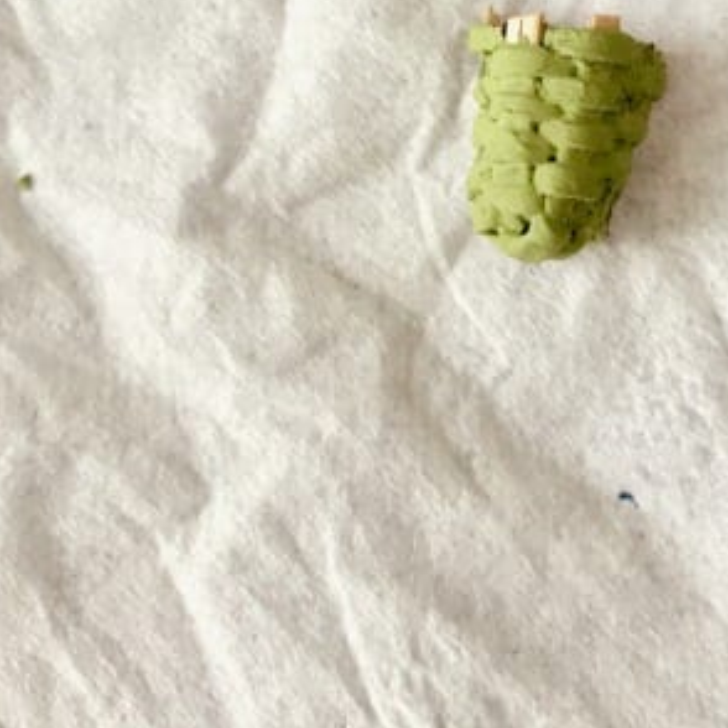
Along the camera's viewing axis, the small green basket piece @ <555, 130> is 13.2 in out.
Measured end to end, the small green basket piece @ <555, 130> is approximately 0.9 in.
To grasp the small green basket piece @ <555, 130>, the gripper must open about 0.6 in.
